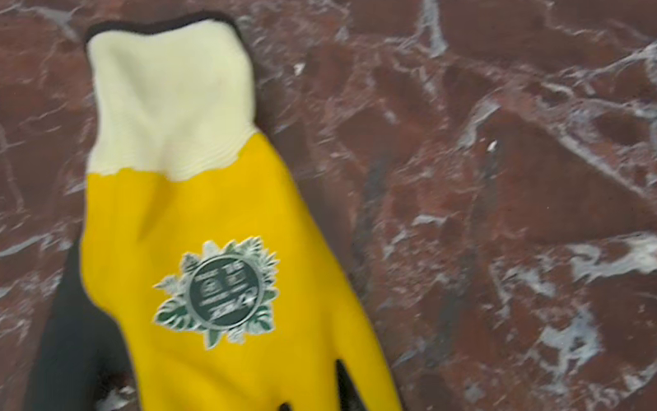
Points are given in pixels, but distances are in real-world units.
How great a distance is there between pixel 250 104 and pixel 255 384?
0.349ft

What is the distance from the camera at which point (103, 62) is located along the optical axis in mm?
257

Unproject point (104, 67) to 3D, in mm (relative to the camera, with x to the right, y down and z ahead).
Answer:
(-91, -52, 255)

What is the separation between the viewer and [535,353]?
0.219 meters

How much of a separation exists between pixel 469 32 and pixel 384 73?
0.169 feet

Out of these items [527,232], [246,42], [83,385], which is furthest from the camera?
[246,42]

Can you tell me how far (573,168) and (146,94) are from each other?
191mm

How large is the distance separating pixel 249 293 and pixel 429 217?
0.088 meters

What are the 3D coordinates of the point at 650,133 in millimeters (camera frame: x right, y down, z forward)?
(160, -33, 261)

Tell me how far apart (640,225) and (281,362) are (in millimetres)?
172

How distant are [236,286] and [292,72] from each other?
118 mm

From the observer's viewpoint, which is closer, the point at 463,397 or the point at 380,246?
the point at 463,397

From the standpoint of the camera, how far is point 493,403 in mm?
212

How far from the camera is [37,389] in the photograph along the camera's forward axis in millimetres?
213

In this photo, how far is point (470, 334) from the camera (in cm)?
22.5

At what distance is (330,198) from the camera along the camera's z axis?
0.257m

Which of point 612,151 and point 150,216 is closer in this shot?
point 150,216

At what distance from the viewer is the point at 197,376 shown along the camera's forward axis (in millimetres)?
196

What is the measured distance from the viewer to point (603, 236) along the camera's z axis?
0.240 meters

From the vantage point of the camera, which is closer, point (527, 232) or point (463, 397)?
point (463, 397)

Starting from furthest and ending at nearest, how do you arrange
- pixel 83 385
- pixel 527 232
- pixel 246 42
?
1. pixel 246 42
2. pixel 527 232
3. pixel 83 385

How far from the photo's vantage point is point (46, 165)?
275 millimetres

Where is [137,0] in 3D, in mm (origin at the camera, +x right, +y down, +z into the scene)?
(-95, -96, 313)
